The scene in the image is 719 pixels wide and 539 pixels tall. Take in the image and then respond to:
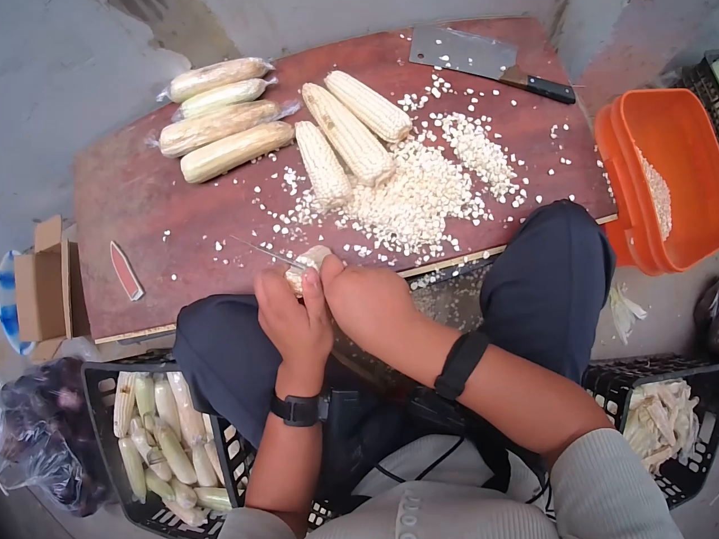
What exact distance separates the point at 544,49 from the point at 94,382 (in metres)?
1.163

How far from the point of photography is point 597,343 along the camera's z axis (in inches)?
28.43

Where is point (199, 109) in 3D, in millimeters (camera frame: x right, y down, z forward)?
(-251, -256, 459)

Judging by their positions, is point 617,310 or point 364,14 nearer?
point 364,14

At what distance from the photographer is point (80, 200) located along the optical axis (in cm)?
50.4

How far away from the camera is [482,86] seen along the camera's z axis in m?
0.469

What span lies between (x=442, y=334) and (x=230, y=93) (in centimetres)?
45.4

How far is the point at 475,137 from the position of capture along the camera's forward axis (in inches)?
18.37

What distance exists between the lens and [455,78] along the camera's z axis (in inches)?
18.50

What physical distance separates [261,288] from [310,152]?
209 millimetres

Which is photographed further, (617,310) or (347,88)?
(617,310)

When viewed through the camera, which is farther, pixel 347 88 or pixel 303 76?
pixel 303 76

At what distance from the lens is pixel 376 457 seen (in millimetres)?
418

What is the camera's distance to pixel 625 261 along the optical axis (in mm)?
489

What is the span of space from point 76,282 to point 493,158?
0.921m

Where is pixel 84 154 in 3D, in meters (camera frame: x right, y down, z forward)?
(-0.569, -0.238, 0.512)

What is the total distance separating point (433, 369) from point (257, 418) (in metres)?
0.225

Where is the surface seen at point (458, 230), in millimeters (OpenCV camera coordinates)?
(141, -55, 472)

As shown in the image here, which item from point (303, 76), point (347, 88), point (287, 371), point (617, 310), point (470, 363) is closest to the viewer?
point (470, 363)

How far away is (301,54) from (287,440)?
0.579m

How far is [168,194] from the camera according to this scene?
0.494 metres

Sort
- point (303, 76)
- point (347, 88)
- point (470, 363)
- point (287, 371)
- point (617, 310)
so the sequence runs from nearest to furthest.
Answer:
point (470, 363) → point (287, 371) → point (347, 88) → point (303, 76) → point (617, 310)

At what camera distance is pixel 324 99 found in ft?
1.449
